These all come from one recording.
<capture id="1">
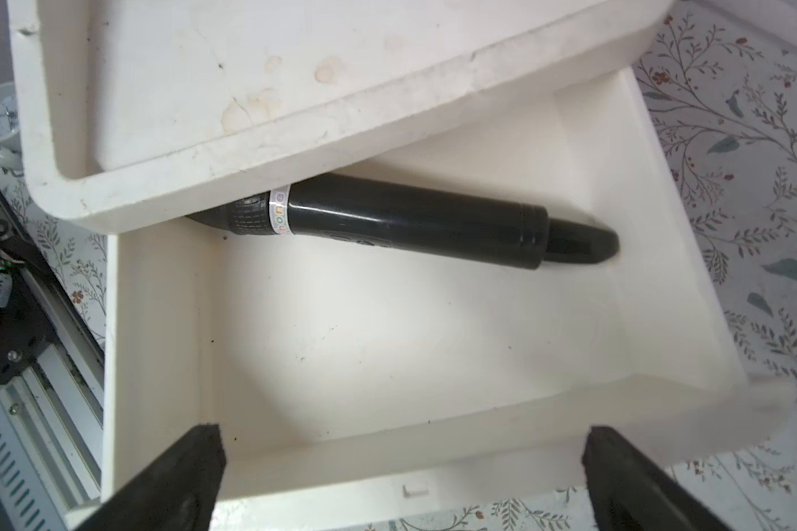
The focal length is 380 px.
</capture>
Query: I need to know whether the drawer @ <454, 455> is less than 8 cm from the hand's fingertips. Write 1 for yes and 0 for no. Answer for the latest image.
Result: 1
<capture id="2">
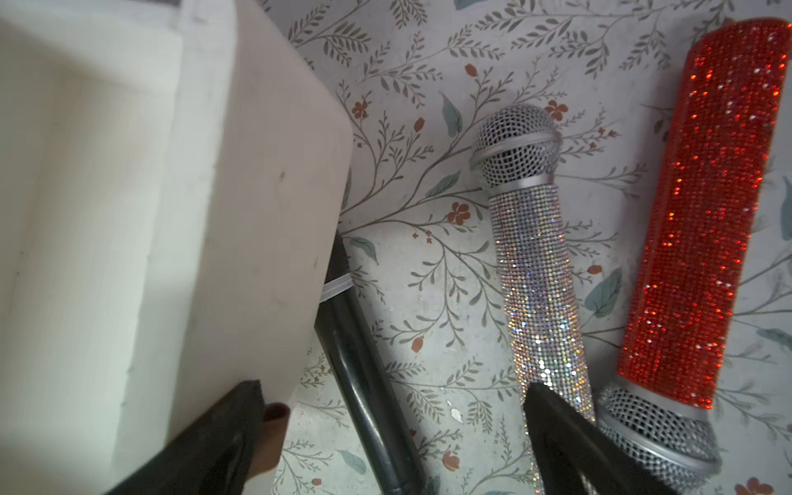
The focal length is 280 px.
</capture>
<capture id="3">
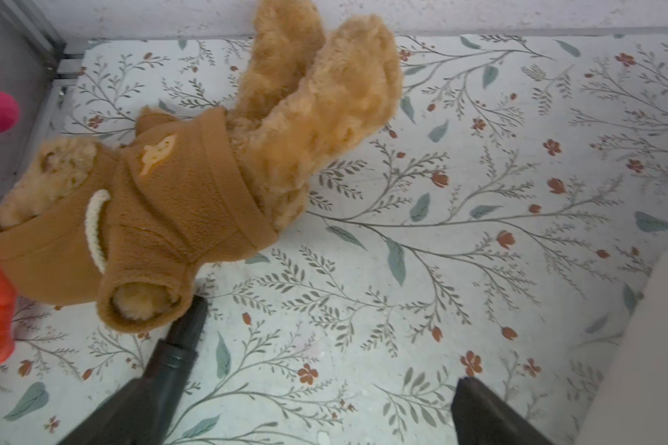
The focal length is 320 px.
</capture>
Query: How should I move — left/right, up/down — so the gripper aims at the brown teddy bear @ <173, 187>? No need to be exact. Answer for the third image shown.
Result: Roughly 9 cm to the left and 1 cm up.
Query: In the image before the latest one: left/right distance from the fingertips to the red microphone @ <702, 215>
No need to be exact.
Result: 17 cm to the right, roughly.
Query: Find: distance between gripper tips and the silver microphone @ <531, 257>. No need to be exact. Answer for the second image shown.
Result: Looks like 11 cm.
